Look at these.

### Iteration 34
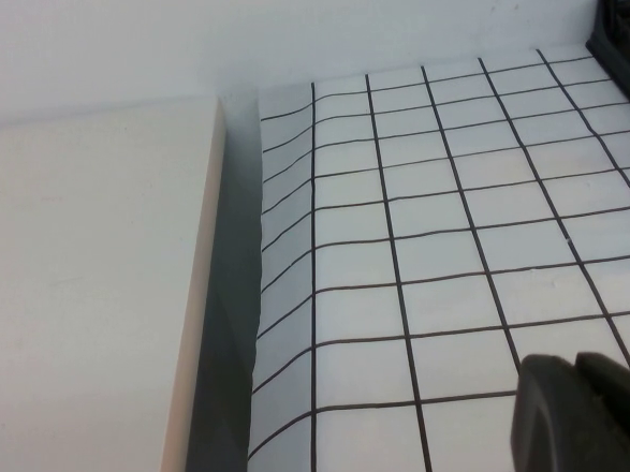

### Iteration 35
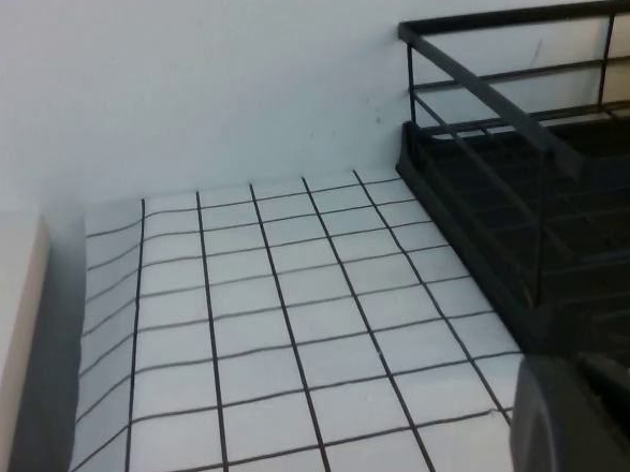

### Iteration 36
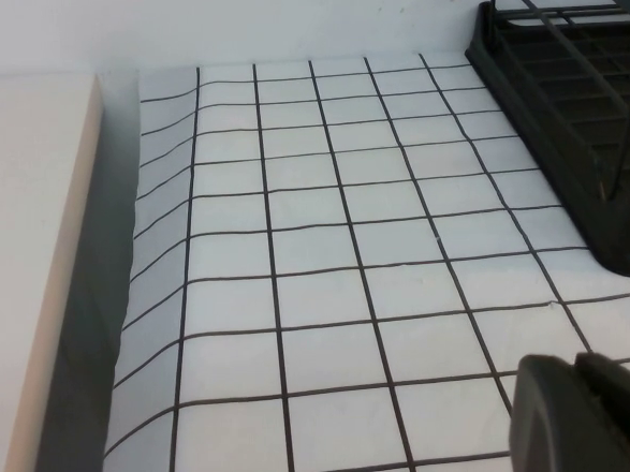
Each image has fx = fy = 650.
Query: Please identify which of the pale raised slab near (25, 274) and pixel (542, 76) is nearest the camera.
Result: pale raised slab near (25, 274)
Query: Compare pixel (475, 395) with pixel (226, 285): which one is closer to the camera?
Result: pixel (475, 395)
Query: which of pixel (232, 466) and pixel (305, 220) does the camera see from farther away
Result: pixel (305, 220)
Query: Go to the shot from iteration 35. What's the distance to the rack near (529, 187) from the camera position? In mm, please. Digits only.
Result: 591
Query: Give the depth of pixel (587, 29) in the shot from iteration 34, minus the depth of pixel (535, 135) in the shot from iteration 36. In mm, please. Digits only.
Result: 123
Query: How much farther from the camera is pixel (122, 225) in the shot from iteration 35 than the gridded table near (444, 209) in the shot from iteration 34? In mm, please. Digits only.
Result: 165
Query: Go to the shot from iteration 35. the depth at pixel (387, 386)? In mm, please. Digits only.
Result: 404
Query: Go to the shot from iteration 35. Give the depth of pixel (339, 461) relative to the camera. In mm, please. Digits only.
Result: 356
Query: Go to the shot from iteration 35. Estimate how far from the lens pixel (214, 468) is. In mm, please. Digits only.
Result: 356
